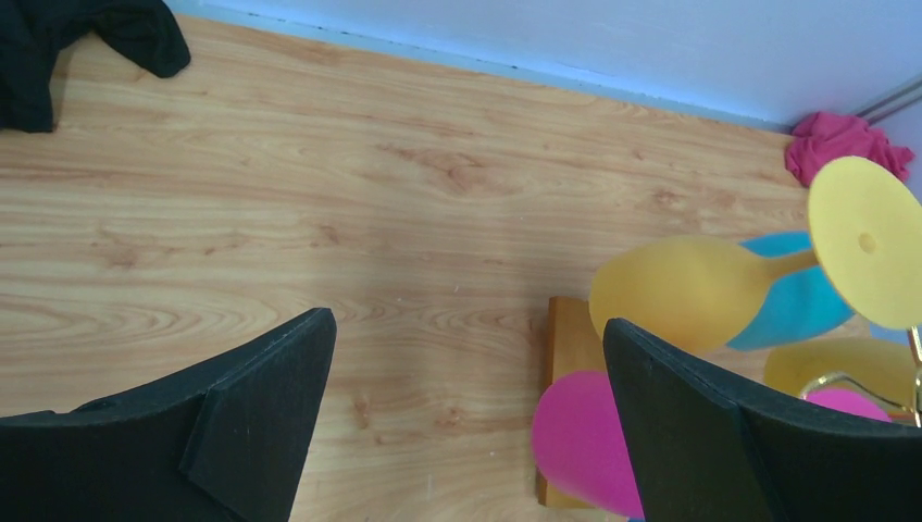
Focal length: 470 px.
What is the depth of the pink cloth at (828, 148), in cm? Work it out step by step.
Physical size ~ 15.9 cm
Edges: (787, 151), (891, 145)
Size in the image = sqrt((891 - 787)**2 + (151 - 145)**2) = 104 px
Depth = focal length * physical size / size in the image = 470 * 15.9 / 104 = 71.9 cm
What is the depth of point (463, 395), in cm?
48.2
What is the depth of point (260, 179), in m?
0.476
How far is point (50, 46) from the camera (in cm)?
42.1
